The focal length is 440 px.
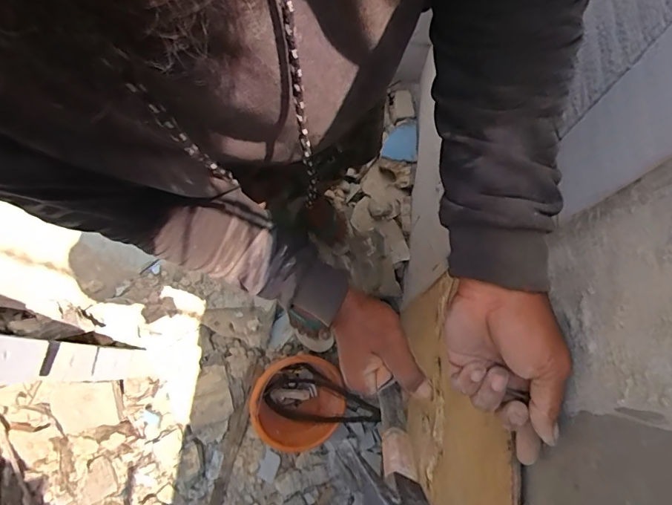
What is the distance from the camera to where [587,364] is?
1.096 feet

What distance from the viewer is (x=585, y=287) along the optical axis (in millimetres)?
348

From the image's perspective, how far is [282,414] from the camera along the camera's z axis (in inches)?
49.91

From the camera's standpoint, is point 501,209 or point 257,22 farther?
point 501,209

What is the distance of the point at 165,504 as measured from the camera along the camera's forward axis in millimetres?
1270

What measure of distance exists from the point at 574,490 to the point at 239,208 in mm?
384

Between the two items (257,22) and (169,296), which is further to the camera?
(169,296)

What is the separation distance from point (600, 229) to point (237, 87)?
0.28 meters

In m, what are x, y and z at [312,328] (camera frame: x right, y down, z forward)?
(-0.070, 0.229, 1.332)

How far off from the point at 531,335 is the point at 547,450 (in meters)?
0.13

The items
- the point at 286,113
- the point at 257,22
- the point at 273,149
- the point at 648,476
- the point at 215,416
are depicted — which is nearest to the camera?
the point at 257,22

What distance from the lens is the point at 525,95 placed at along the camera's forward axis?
0.33m

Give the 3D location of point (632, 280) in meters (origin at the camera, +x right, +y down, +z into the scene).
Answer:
(0.197, 0.019, 0.294)

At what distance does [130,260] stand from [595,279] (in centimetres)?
117.4

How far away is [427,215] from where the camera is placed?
4.676 feet

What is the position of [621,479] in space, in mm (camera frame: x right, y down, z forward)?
(183, 145, 284)

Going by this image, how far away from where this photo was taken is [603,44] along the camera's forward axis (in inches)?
14.52

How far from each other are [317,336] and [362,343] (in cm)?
91.2

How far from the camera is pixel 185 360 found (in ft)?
4.36

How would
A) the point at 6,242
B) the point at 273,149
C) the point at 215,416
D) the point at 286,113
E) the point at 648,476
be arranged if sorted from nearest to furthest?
the point at 648,476
the point at 286,113
the point at 273,149
the point at 6,242
the point at 215,416

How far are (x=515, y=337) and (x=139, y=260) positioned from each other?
1139 mm

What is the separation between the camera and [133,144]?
0.30 m

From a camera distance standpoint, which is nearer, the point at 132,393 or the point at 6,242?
the point at 6,242
